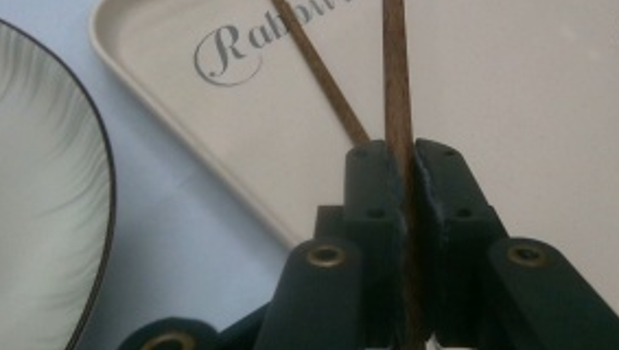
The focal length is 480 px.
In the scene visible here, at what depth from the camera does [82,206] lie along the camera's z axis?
0.150 m

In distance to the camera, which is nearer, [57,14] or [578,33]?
[57,14]

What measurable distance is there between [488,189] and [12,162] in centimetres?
17.5

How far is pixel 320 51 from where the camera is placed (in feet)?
0.724

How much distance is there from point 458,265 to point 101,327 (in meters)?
0.118

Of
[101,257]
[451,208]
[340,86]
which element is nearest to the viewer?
[451,208]

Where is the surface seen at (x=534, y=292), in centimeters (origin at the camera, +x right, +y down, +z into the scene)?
(3.0, 1.6, 6.2)

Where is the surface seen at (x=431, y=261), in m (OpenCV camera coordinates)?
(0.022, 0.015, 0.082)

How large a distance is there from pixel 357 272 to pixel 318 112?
0.460ft

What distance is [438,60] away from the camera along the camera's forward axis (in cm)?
23.0

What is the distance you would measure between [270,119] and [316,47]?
0.049 meters

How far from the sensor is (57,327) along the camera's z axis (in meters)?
0.130

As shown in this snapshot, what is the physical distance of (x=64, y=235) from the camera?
5.90 inches

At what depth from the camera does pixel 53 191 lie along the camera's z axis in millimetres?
158

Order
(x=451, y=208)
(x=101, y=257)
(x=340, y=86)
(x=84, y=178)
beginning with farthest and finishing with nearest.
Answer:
(x=340, y=86) > (x=84, y=178) > (x=101, y=257) > (x=451, y=208)

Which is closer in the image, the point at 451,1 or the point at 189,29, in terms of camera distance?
the point at 189,29

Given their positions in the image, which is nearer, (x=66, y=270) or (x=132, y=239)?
(x=66, y=270)

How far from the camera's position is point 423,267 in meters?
0.088

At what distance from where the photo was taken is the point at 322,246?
0.074 m

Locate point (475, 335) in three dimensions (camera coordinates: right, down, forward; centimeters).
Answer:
(2.8, 2.7, 7.8)

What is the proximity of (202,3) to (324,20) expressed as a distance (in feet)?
0.193

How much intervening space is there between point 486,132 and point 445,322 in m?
0.151

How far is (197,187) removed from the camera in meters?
0.178
